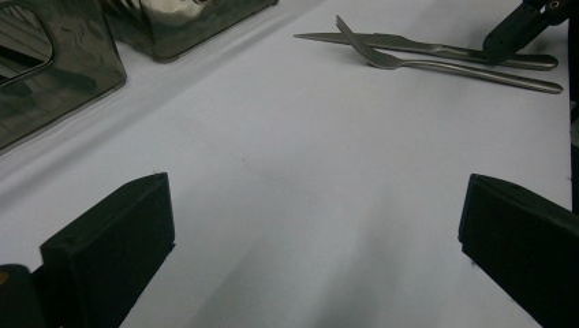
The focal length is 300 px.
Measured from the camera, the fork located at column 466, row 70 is 0.236 m away.
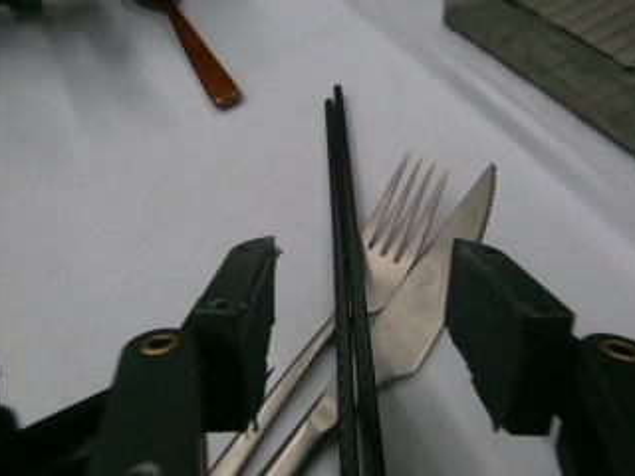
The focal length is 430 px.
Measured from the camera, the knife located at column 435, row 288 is 0.155 m away.
